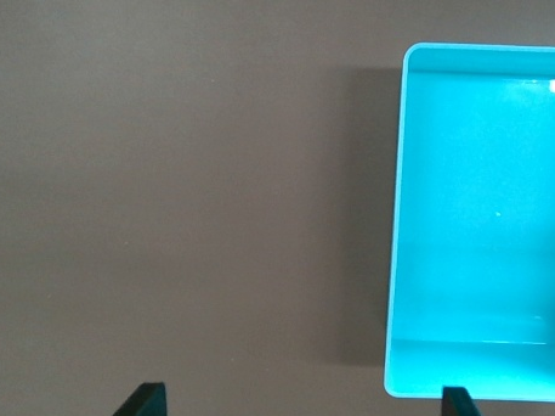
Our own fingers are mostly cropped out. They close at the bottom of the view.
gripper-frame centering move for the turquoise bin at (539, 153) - 9 in right, 4 in up
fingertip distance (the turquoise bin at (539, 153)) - 16 in
